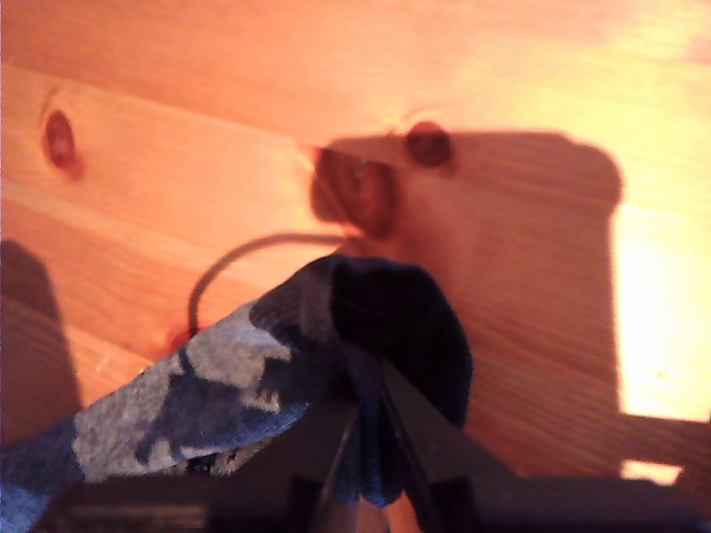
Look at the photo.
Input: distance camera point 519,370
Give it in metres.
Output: 0.150 m.
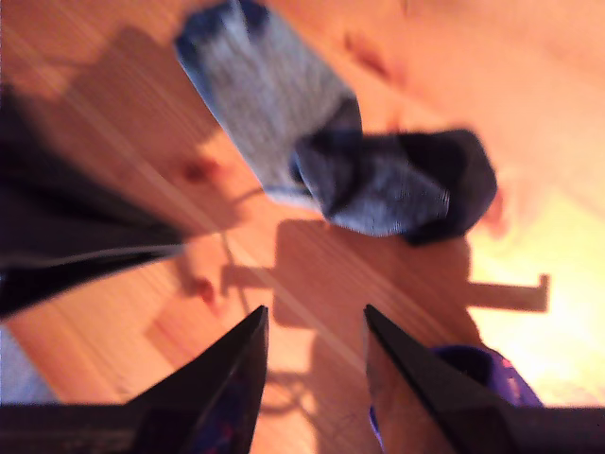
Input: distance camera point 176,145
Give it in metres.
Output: 0.310 m.
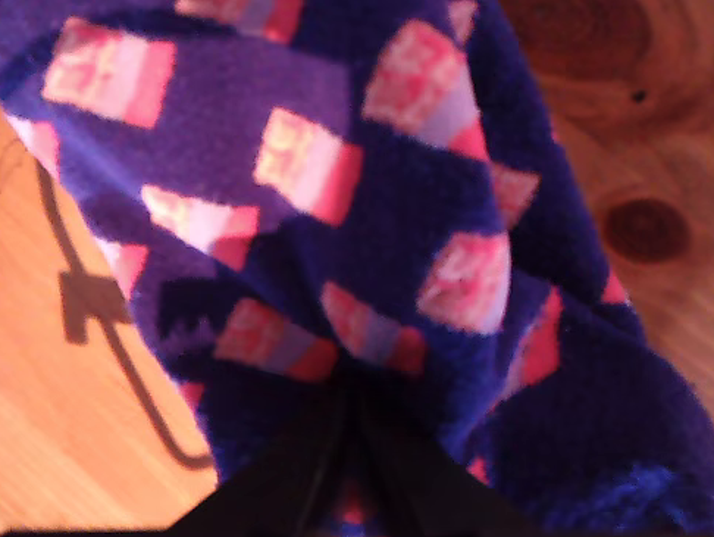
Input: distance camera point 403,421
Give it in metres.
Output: 0.108 m.
